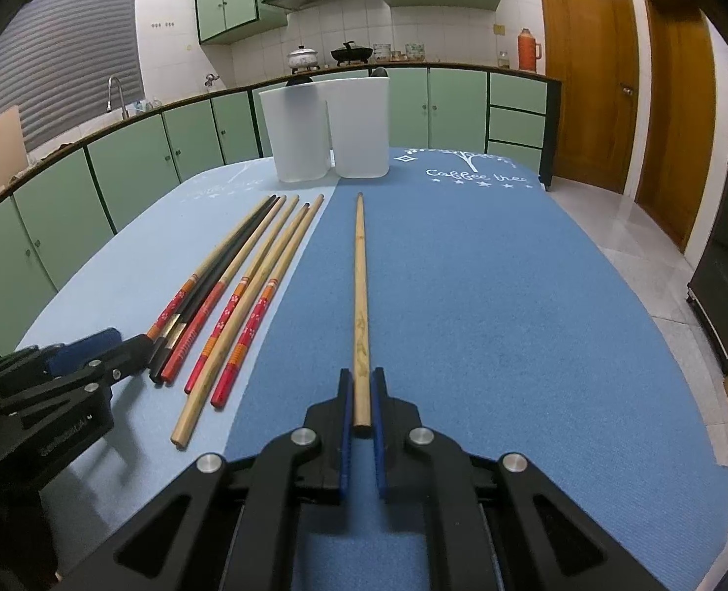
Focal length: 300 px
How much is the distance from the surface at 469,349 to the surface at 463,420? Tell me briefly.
Taking depth into account, the surface at 469,349 and the surface at 463,420 are 39 millimeters apart.
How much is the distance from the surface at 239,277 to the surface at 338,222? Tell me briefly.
Taking depth into account, the surface at 239,277 and the surface at 338,222 are 96 millimeters apart.
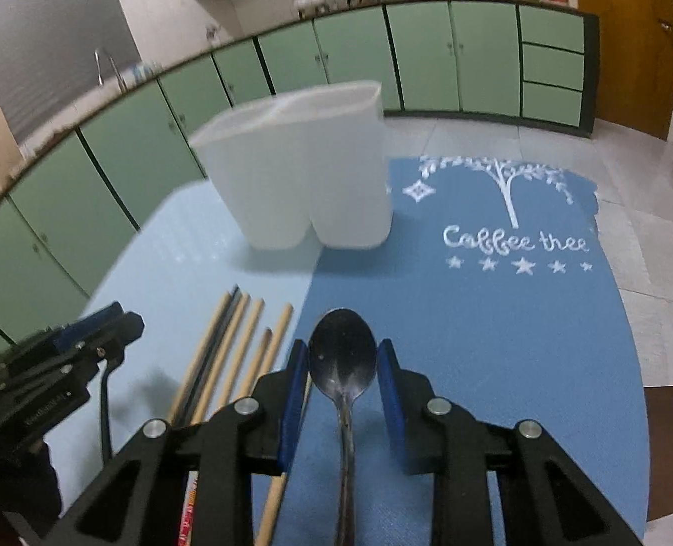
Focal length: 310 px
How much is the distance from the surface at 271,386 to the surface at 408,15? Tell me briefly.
Taking depth into account, the surface at 271,386 and the surface at 408,15 are 1868 millimeters apart.
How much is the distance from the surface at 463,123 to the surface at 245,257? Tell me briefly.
Taking depth into account, the surface at 463,123 and the surface at 245,257 are 1722 millimeters apart.
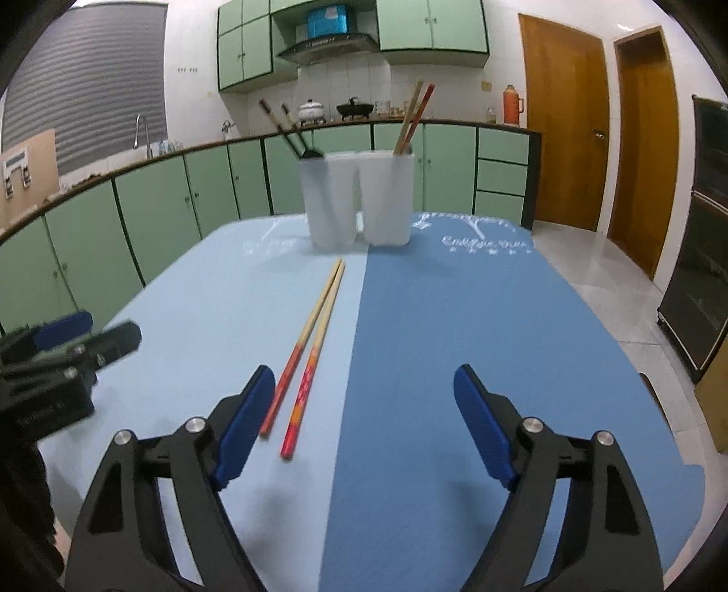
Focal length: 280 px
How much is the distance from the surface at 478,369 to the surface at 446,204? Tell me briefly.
Taking depth into account, the surface at 478,369 and the surface at 446,204 are 1919 millimeters apart.
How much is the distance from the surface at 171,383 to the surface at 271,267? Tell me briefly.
Taking depth into account, the surface at 171,383 and the surface at 271,267 are 198 millimeters apart.
